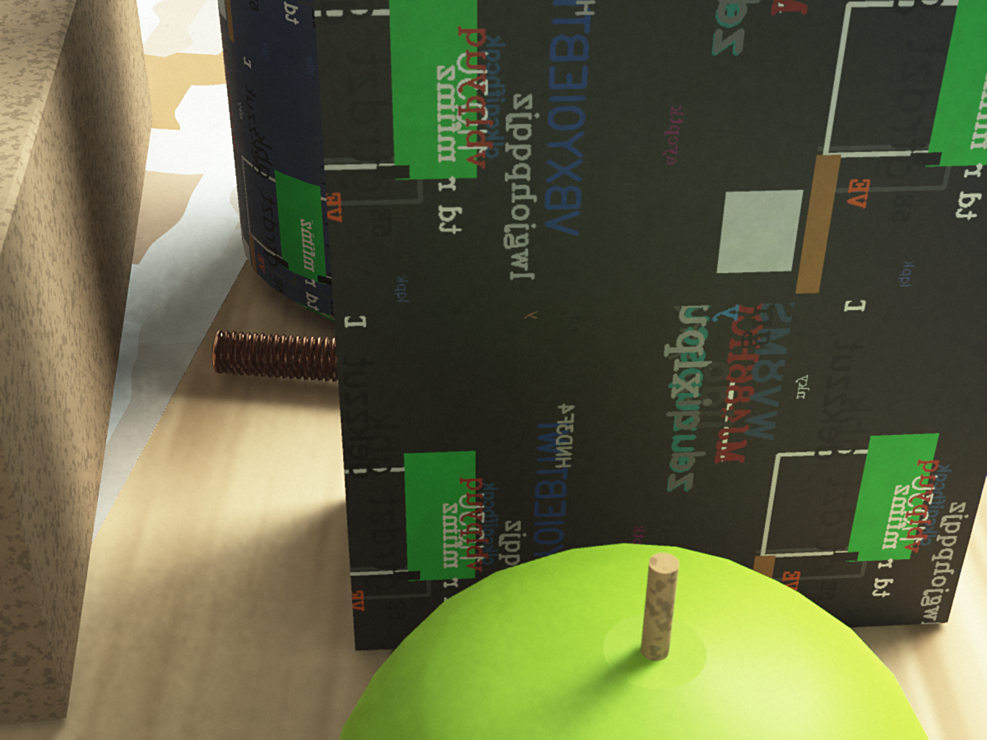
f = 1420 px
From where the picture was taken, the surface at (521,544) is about 7.5 in away.
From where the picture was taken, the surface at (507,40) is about 5.9 in away.
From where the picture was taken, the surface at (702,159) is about 6.3 in away.
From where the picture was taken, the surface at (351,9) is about 5.8 in away.
